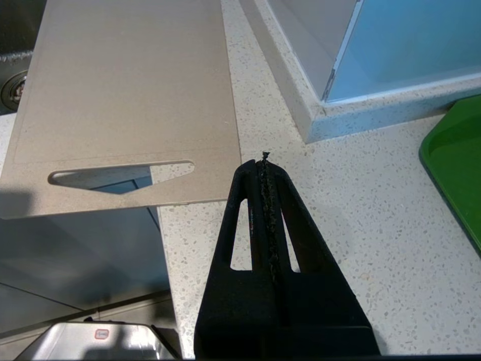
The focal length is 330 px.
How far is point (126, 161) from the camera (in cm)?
34.1
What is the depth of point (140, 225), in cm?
51.2
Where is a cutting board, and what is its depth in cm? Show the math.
Location: (128, 105)
Edge pixels: (19, 110), (231, 92)
Span in the image = sqrt((231 - 19)^2 + (110 - 92)^2) = 213 px
True span: about 24.7 cm
Distance = focal length * true span / span in the image = 330 * 24.7 / 213 = 38.3 cm
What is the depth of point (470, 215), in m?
0.315
